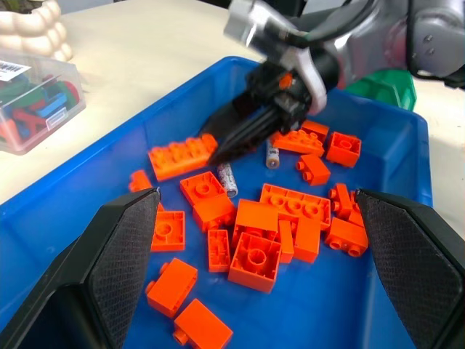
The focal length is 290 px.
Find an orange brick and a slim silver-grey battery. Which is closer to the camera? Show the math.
Orange brick: at (167, 292), depth ≈ 17.8 cm
Slim silver-grey battery: at (225, 170), depth ≈ 26.2 cm
Depths: 17.8 < 26.2
Answer: orange brick
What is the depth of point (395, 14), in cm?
21.3
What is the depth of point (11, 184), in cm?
25.2
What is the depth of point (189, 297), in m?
0.191
